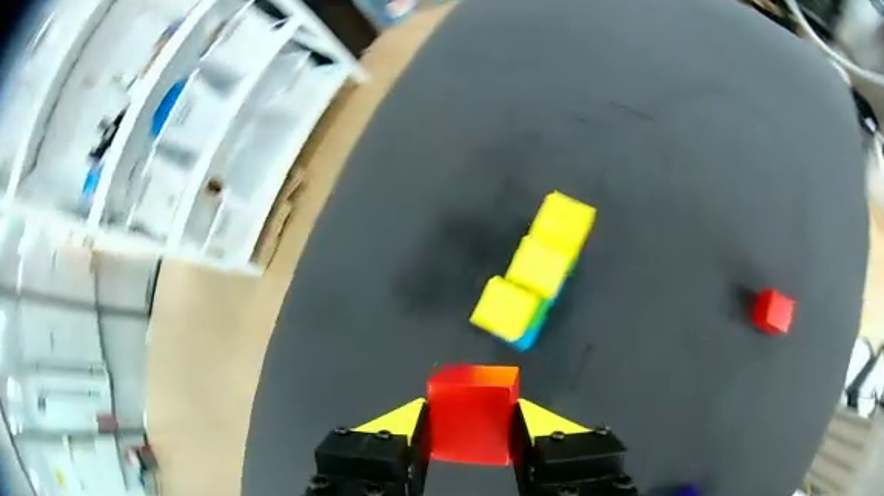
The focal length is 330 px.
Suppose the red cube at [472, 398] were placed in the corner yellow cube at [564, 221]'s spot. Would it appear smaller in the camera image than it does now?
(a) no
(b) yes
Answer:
(b) yes
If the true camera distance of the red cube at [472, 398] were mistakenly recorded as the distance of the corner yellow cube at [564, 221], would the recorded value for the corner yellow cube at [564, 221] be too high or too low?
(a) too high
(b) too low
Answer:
(b) too low
